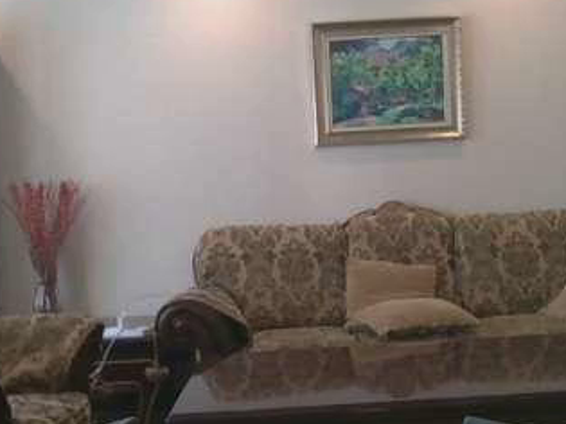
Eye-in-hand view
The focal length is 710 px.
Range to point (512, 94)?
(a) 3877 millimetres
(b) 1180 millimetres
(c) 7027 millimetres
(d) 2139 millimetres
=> a
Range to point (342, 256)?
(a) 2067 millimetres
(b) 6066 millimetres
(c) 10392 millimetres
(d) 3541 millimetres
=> d
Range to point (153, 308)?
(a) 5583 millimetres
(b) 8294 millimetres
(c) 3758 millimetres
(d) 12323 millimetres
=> c
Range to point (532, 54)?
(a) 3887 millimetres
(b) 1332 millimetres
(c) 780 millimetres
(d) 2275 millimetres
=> a
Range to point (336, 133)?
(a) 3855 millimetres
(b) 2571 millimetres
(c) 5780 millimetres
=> a
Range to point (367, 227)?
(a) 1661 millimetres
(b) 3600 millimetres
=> b
